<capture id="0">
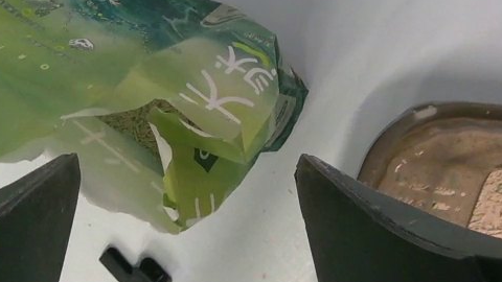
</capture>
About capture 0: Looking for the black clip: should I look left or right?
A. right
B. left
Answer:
B. left
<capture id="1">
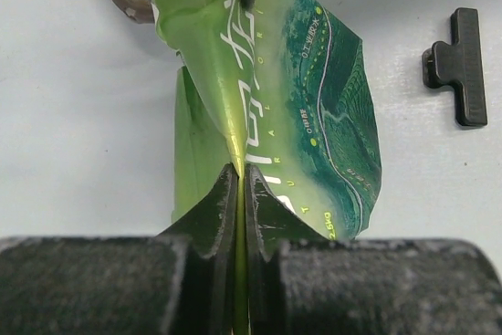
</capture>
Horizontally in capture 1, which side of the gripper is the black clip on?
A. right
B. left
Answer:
A. right
